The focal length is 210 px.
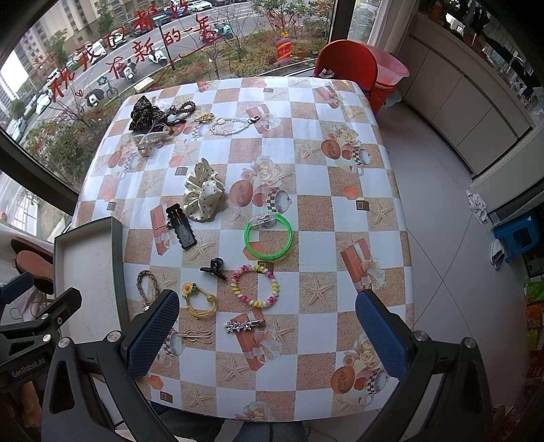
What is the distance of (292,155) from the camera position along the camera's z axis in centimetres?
38.6

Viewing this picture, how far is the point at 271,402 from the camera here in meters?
0.26

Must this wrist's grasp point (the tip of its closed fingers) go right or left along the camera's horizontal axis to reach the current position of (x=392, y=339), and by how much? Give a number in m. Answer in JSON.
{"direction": "right", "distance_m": 0.051}

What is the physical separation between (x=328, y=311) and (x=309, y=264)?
82mm

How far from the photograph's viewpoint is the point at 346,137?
1.308 ft

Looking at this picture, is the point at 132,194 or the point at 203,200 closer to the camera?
the point at 203,200

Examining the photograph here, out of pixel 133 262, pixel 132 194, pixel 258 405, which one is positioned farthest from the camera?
pixel 132 194

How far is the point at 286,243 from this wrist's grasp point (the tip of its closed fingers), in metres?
0.20

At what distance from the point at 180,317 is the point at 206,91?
546mm

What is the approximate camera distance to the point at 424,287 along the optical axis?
0.82m

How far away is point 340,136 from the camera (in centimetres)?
40.0

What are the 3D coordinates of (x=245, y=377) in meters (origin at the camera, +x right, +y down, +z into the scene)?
(-0.033, 0.230, 0.270)

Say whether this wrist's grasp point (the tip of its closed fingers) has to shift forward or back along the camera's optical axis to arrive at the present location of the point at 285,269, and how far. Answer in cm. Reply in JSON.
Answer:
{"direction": "forward", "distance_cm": 19.4}

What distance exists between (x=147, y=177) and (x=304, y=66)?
1.82 m

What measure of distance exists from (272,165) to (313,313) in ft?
0.89

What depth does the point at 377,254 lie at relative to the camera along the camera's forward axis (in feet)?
1.06

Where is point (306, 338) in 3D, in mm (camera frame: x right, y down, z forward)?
(61, 164, 290)

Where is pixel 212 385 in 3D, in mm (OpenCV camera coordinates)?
(-89, 249, 265)

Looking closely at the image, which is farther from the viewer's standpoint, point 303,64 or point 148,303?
point 303,64

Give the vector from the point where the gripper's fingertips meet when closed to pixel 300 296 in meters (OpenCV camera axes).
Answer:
(0.051, 0.064, 0.181)

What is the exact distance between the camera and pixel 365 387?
0.831 ft

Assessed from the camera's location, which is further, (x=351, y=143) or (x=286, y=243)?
(x=351, y=143)

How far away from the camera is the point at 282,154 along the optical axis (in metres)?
0.39

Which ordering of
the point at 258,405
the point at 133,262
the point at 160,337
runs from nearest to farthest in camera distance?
the point at 160,337, the point at 258,405, the point at 133,262

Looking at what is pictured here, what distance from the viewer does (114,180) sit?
1.236 feet

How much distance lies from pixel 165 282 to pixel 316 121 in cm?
44.8

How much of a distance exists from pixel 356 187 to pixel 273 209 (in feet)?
0.54
